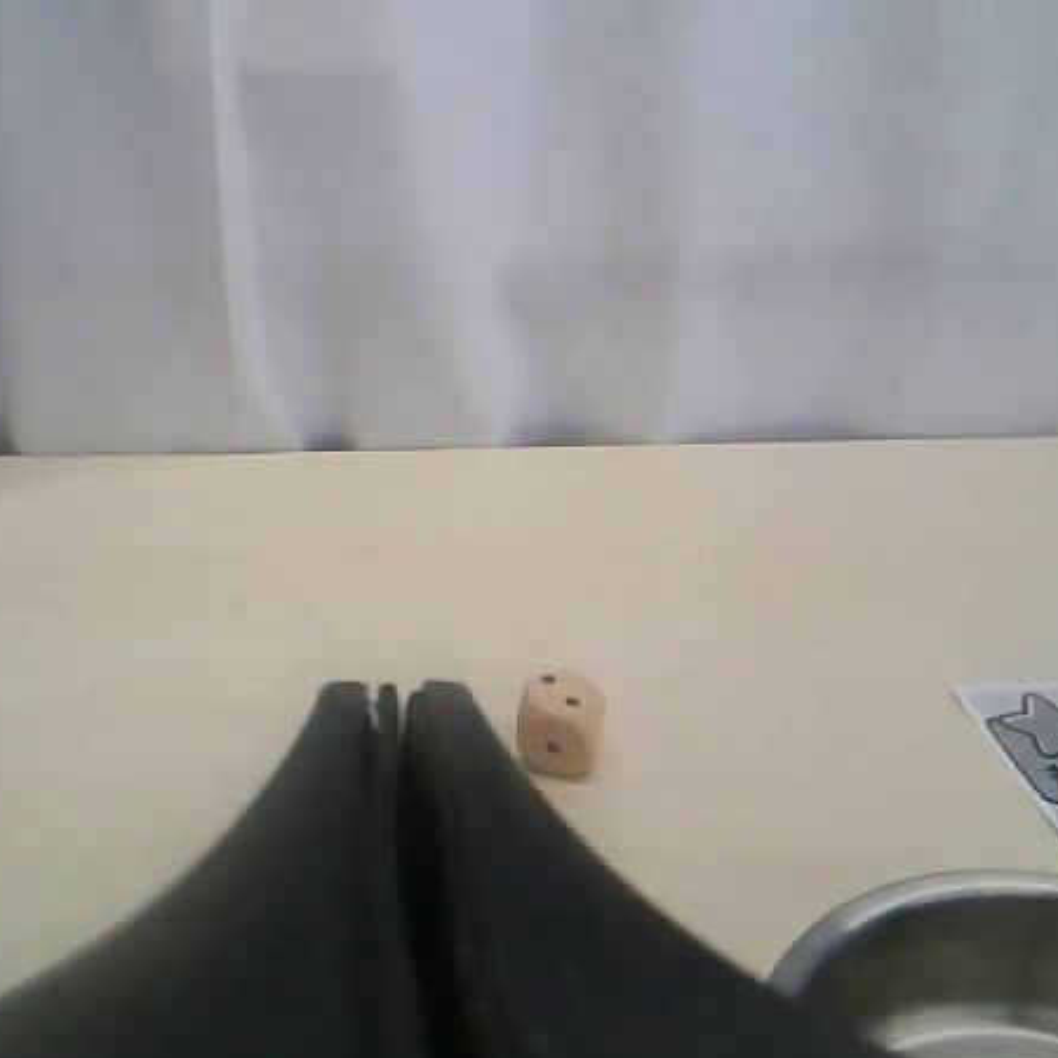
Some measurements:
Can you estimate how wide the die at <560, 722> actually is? Looks like 2.9 centimeters.
